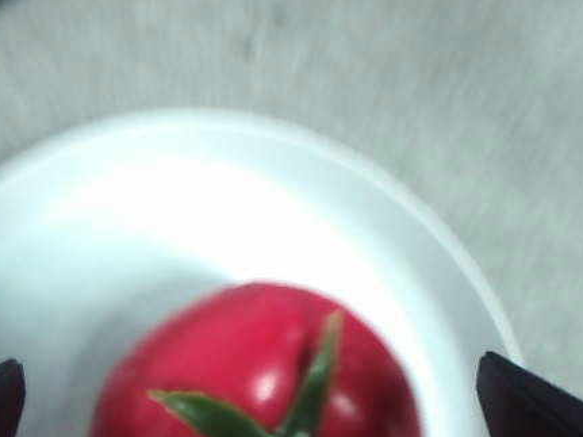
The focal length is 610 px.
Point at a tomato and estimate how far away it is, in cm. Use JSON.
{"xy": [253, 428], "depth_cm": 12.0}
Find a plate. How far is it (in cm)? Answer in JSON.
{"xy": [133, 214], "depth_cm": 20.0}
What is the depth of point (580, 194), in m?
0.257
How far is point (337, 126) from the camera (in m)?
0.240
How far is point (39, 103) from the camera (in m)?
0.212
